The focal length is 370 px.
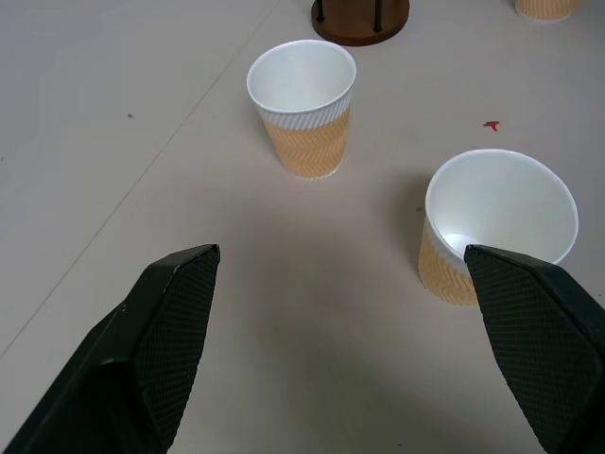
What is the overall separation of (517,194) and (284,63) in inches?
7.27

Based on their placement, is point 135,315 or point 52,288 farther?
point 52,288

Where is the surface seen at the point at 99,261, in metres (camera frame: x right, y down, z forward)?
(-0.171, 0.027, 0.312)

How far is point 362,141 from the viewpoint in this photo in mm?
327

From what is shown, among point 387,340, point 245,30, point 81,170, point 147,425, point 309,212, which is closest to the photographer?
point 147,425

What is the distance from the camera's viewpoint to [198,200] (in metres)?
0.324

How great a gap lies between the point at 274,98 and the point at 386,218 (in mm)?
125

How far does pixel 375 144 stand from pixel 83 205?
0.272 m

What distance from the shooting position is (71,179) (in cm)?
36.0

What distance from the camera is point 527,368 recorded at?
76 mm

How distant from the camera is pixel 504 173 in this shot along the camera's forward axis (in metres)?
0.212

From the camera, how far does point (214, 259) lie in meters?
0.100

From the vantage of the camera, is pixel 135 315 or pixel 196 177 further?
pixel 196 177

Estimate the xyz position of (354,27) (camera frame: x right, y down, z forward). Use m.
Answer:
(0.054, -0.210, 0.386)

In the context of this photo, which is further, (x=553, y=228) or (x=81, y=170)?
(x=81, y=170)

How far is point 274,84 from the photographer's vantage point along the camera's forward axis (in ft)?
0.921

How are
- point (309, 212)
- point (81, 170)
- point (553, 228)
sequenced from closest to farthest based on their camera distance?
point (553, 228) → point (309, 212) → point (81, 170)

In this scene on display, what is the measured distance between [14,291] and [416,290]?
32.8 cm

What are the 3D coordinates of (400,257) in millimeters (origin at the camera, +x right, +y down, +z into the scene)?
(71, 21, 273)

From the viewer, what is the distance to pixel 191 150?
0.352m

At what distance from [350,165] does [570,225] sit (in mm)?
171

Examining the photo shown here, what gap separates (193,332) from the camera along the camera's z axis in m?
0.083

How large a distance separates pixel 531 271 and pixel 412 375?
18.0 centimetres
